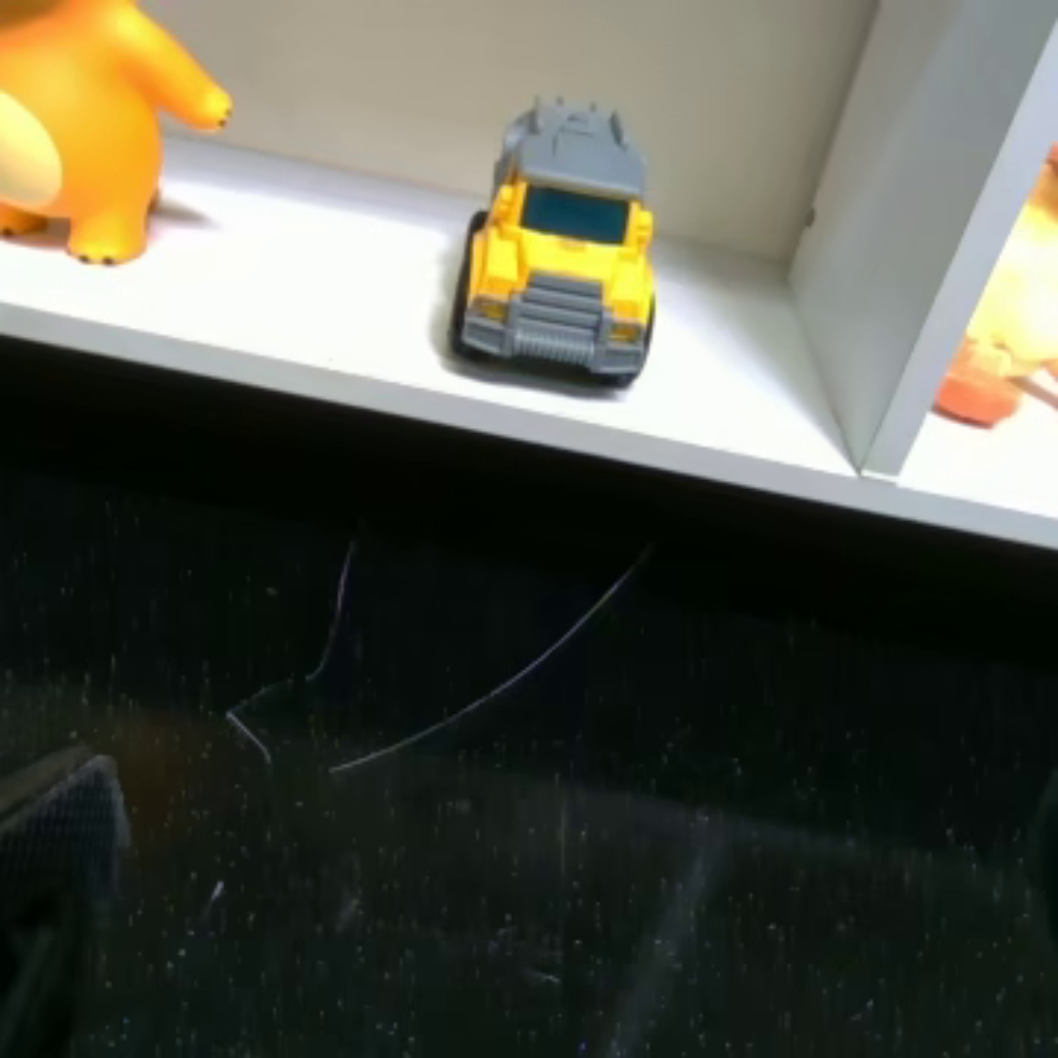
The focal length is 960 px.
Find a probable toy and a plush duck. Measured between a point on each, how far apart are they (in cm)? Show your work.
Probable toy: pixel (556, 289), depth ≈ 28.8 cm
Plush duck: pixel (1027, 333), depth ≈ 35.4 cm
Gap across the image ≈ 17.8 cm
Depth gap = 35.4 - 28.8 = 6.6 cm
Distance = √(gap across the image² + depth gap²) = √(17.8² + 6.6²) = 19.0 cm
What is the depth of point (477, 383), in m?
0.303
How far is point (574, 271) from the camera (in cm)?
28.6
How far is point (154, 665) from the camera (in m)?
0.309
